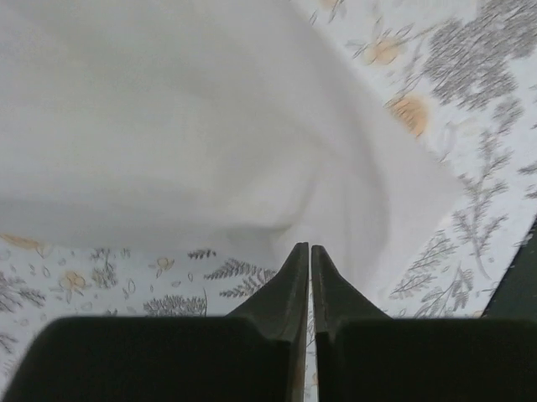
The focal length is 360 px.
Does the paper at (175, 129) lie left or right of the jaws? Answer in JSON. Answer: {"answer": "left"}
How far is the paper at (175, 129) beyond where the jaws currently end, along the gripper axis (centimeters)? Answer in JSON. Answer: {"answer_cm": 9.2}
